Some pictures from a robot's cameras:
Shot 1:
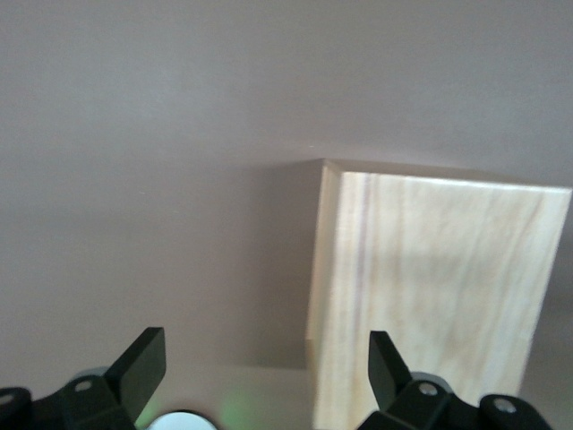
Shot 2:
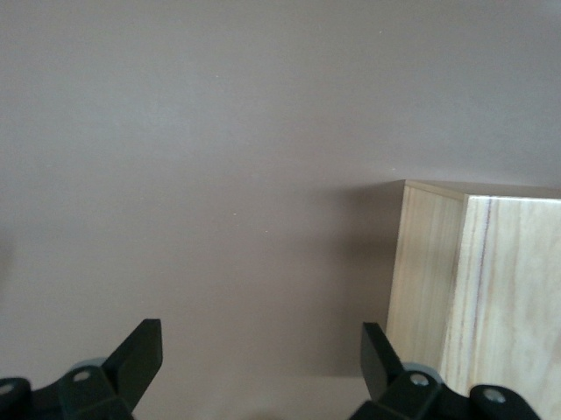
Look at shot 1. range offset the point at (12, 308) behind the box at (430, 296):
233 mm
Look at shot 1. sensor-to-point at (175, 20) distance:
534 mm
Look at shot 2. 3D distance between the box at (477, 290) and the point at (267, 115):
421 mm
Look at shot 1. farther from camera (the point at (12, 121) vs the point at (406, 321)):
the point at (12, 121)
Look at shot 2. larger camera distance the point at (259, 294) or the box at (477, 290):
the point at (259, 294)
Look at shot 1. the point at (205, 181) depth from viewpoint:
592 mm
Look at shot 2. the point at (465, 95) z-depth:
598 mm
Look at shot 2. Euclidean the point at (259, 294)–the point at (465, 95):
522 mm
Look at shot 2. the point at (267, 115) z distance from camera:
596 mm
